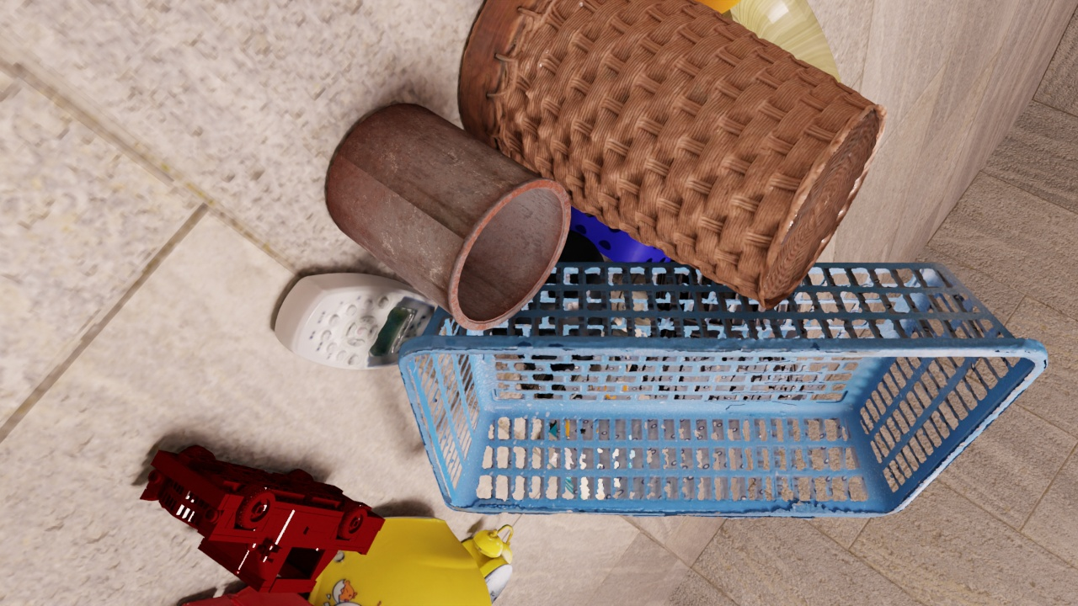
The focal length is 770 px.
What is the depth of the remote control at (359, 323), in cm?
48.0
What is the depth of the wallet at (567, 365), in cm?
77.6
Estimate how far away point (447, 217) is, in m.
0.389
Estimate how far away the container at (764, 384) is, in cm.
54.4
